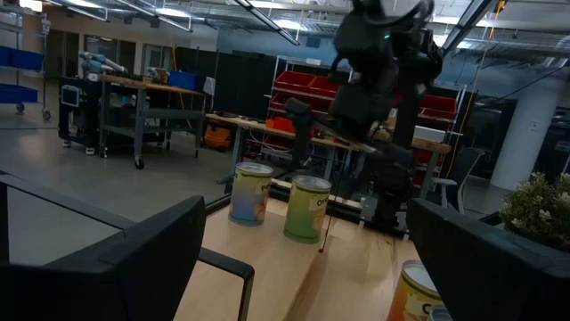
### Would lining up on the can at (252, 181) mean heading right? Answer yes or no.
No

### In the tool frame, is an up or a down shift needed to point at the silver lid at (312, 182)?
Down

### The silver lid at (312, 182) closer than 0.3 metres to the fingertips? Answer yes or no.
No

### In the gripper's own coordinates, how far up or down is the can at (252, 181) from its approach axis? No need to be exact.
0.14 metres down

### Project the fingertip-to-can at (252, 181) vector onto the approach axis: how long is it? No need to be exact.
0.35 metres

